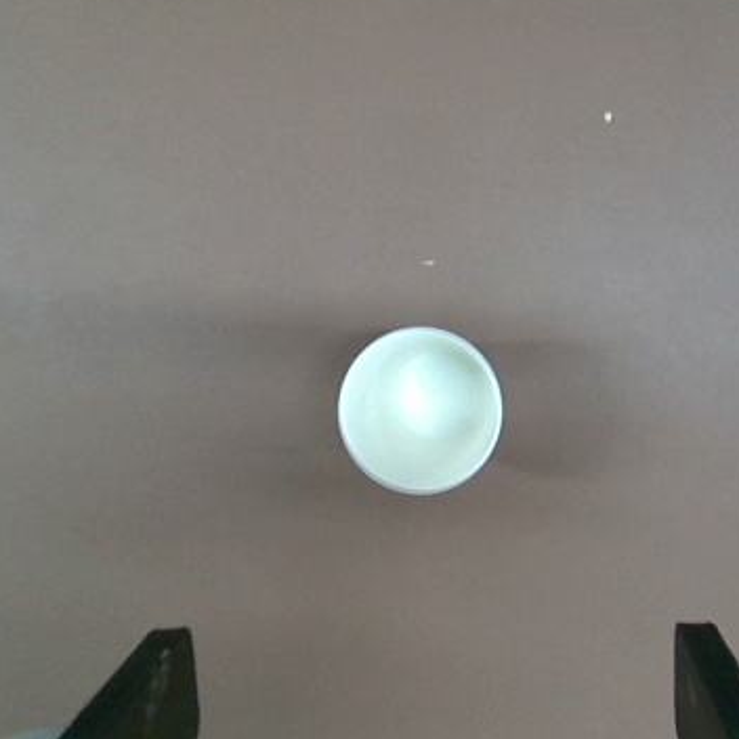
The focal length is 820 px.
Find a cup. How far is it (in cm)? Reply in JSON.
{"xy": [420, 399], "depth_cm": 45.2}
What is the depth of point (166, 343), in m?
0.469
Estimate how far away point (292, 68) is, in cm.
45.8
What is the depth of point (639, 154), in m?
0.443
